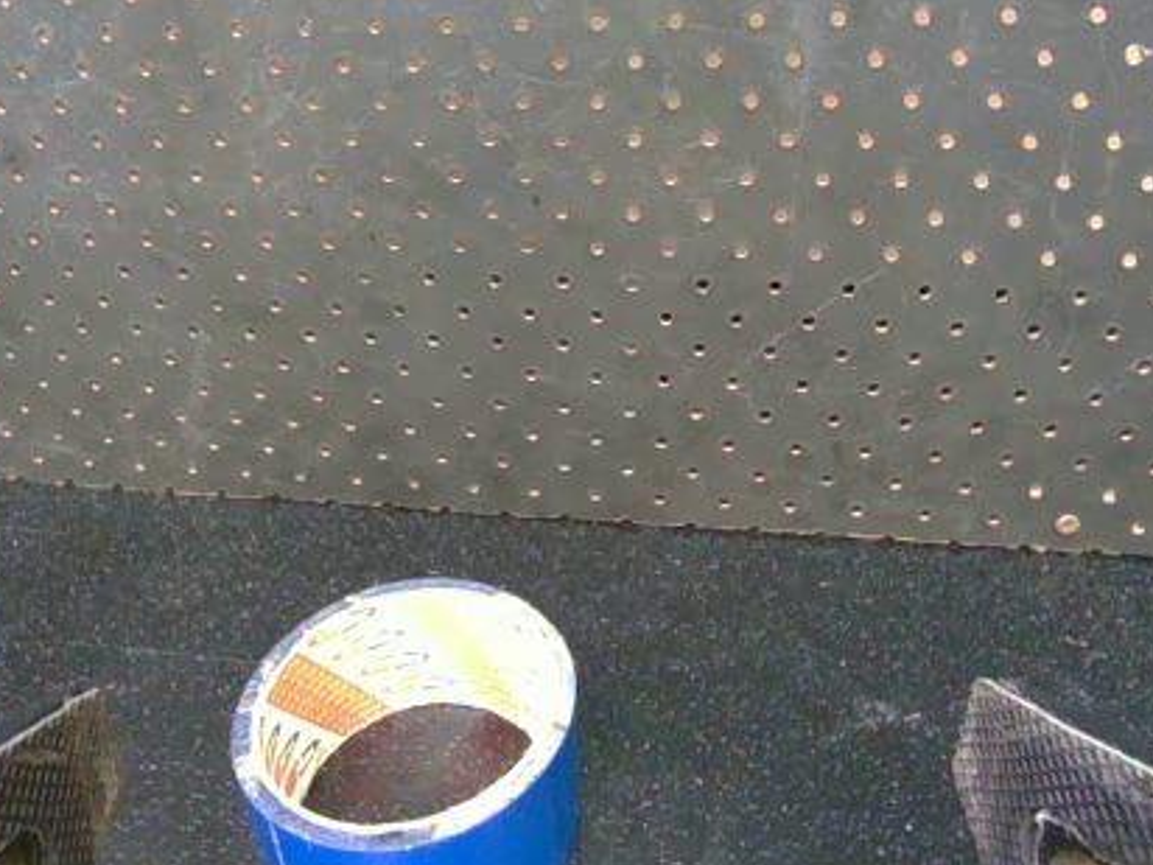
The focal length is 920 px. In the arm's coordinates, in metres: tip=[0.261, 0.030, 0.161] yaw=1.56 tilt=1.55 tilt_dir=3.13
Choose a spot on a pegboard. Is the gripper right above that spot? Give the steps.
Pegboard: pixel (874, 222)
Where the gripper would land: below the image
Offset right in the image ≈ 0.109 m
Offset up in the image ≈ 0.237 m
Image right, in the arm's axes = (cos(yaw), sin(yaw)) = (cos(1.56), sin(1.56)) = (0.011, 1.000)
Image up, in the arm's axes = (-sin(yaw), cos(yaw)) = (-1.000, 0.011)
Move = offset right * image right + offset up * image up = 0.109 * (0.011, 1.000) + 0.237 * (-1.000, 0.011) = (-0.236, 0.112) m
Goal = tip + move = (0.261, 0.030) + (-0.236, 0.112) = (0.025, 0.142) m
Length of the move = sqrt((-0.236)^2 + 0.112^2) = 0.261 m
Lined up (within 0.02 m)? 0.261 >= 0.02, so no
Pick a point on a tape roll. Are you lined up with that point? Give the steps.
Tape roll: pixel (415, 645)
Where the gripper would land: below the image
Offset right in the image ≈ -0.045 m
Offset up in the image ≈ 0.137 m
Image right, in the arm's axes = (cos(yaw), sin(yaw)) = (cos(1.56), sin(1.56)) = (0.011, 1.000)
Image up, in the arm's axes = (-sin(yaw), cos(yaw)) = (-1.000, 0.011)
Move = offset right * image right + offset up * image up = -0.045 * (0.011, 1.000) + 0.137 * (-1.000, 0.011) = (-0.137, -0.043) m
Goal = tip + move = (0.261, 0.030) + (-0.137, -0.043) = (0.124, -0.013) m
Length of the move = sqrt((-0.137)^2 + (-0.043)^2) = 0.144 m
Lined up (within 0.02 m)? 0.144 >= 0.02, so no
